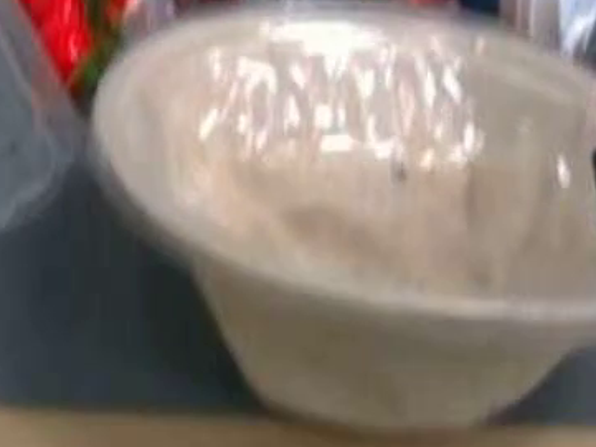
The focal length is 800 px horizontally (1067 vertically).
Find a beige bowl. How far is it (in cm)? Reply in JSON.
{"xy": [364, 174], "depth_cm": 30.4}
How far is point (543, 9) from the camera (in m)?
0.415
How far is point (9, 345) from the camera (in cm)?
26.2
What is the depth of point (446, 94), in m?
0.311
